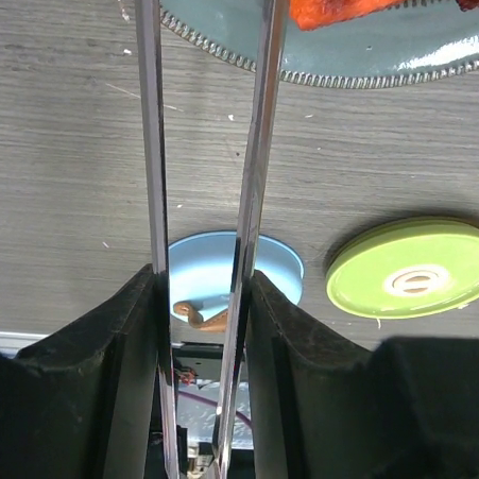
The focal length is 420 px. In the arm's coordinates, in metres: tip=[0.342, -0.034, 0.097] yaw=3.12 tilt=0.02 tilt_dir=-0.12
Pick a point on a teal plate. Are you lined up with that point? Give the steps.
Teal plate: at (422, 40)
Going straight down, the gripper lands at: (206, 126)
Error right in the picture ≈ 0.076 m
Error up in the picture ≈ 0.056 m
Picture right, in the arm's axes = (cos(yaw), sin(yaw)) = (cos(3.12), sin(3.12)) = (-1.000, 0.022)
Picture up, in the arm's axes = (-sin(yaw), cos(yaw)) = (-0.022, -1.000)
Move = error right · picture right + error up · picture up = 0.076 · (-1.000, 0.022) + 0.056 · (-0.022, -1.000) = (-0.077, -0.054) m
Target = tip + move = (0.342, -0.034) + (-0.077, -0.054) = (0.265, -0.088) m
Distance to move = √((-0.077)² + (-0.054)²) = 0.094 m
Lined up (within 0.02 m)? 0.094 ≥ 0.02, so no
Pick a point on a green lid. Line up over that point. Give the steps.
Green lid: at (412, 267)
Going straight down, the gripper lands at: (206, 126)
Error right in the picture ≈ 0.139 m
Error up in the picture ≈ -0.106 m
Picture right, in the arm's axes = (cos(yaw), sin(yaw)) = (cos(3.12), sin(3.12)) = (-1.000, 0.022)
Picture up, in the arm's axes = (-sin(yaw), cos(yaw)) = (-0.022, -1.000)
Move = error right · picture right + error up · picture up = 0.139 · (-1.000, 0.022) + (-0.106) · (-0.022, -1.000) = (-0.137, 0.109) m
Target = tip + move = (0.342, -0.034) + (-0.137, 0.109) = (0.205, 0.075) m
Distance to move = √((-0.137)² + 0.109²) = 0.175 m
Lined up to begin with (within 0.02 m)? 0.175 ≥ 0.02, so no
